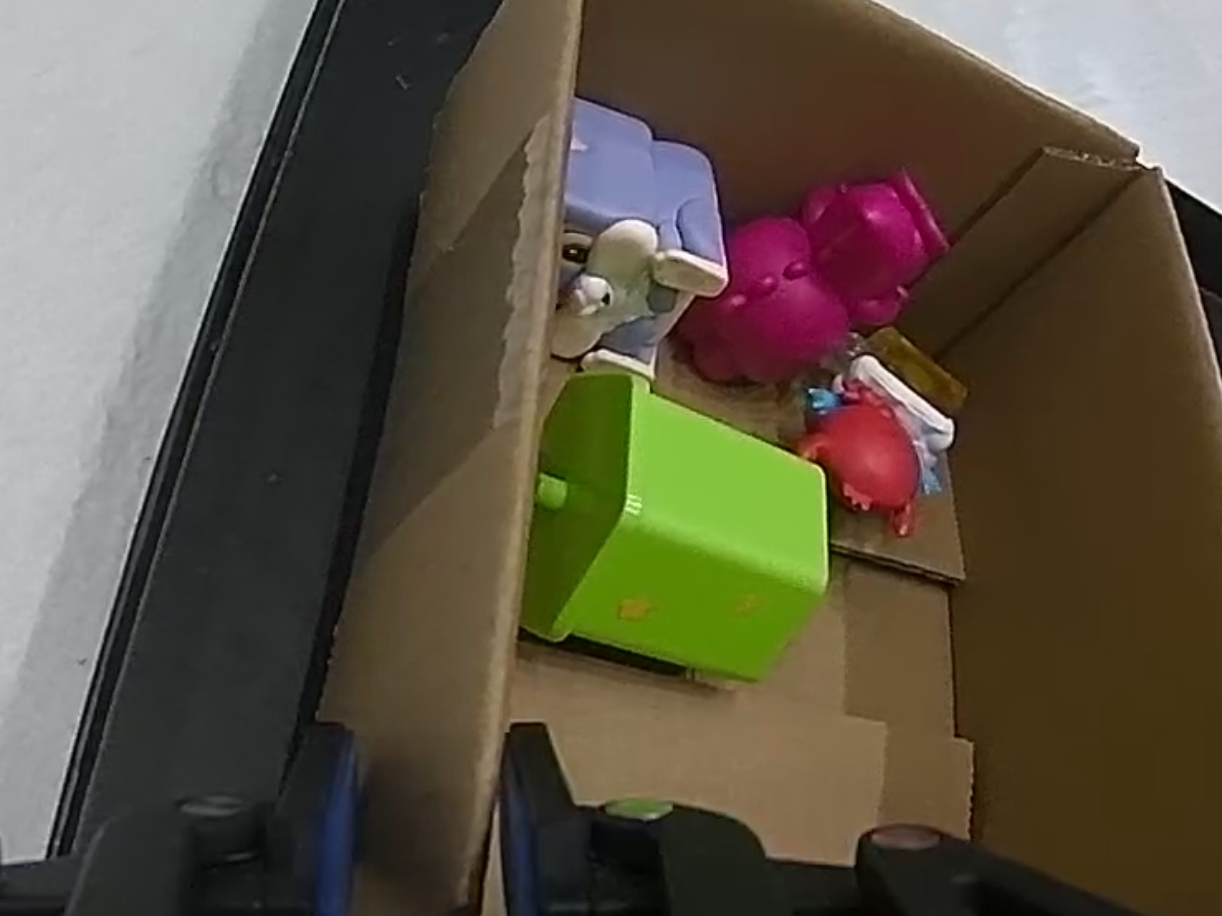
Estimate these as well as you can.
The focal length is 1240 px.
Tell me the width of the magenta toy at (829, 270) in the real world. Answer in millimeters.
about 33 millimeters
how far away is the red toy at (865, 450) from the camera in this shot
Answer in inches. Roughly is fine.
about 10 inches
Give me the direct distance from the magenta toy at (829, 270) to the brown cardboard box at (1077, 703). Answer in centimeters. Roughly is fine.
about 11 centimeters
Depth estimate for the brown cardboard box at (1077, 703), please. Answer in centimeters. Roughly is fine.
about 23 centimeters
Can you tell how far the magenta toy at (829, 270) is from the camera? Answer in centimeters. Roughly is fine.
about 26 centimeters
